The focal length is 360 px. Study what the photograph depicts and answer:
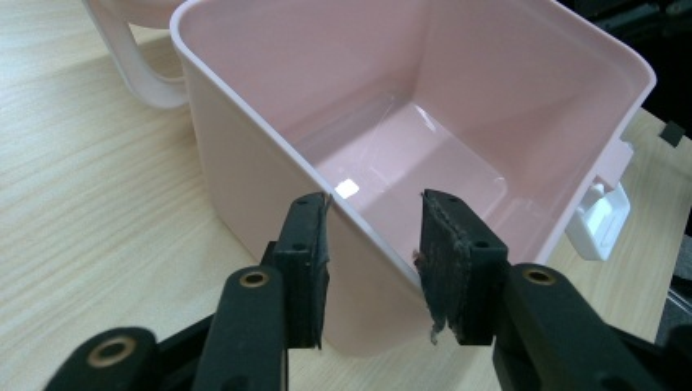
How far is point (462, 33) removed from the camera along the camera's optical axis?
10.27 inches

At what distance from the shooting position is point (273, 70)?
0.688 ft

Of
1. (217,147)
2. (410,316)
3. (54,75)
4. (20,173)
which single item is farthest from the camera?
(54,75)

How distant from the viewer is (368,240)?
0.310 ft

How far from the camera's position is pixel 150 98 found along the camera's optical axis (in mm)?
208

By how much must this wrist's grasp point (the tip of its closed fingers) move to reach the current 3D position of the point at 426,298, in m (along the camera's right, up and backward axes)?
(0.010, -0.018, 0.026)

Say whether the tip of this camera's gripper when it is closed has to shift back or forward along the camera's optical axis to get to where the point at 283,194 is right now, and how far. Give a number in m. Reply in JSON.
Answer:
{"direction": "forward", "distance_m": 0.018}

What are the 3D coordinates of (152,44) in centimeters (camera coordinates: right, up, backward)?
(-16.2, 12.7, -29.5)

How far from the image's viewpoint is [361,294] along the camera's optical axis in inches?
4.97

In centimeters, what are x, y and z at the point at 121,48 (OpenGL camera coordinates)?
(-12.1, 8.0, -18.9)

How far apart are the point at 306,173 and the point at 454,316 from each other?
0.054 metres

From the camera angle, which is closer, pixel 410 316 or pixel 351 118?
pixel 410 316

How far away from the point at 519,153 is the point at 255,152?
0.227 metres

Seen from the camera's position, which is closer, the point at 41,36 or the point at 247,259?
the point at 247,259

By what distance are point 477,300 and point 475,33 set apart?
0.780 feet

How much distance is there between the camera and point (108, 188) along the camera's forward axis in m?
0.222

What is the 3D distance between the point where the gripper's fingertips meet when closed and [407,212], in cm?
14.7

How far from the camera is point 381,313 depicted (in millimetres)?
123

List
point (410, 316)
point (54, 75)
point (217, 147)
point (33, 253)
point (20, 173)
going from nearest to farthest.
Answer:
point (410, 316), point (217, 147), point (33, 253), point (20, 173), point (54, 75)

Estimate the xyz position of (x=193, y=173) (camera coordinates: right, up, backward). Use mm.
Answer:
(-105, 15, -243)

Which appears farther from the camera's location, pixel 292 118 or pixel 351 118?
pixel 351 118

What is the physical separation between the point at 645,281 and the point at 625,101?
0.168 m

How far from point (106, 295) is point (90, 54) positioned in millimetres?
199

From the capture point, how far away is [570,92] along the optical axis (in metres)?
0.233

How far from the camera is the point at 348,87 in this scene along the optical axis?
0.883ft

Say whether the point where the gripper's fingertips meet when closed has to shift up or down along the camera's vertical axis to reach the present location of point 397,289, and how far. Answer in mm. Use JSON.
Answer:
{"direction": "down", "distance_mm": 18}

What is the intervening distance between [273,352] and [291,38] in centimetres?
19.2
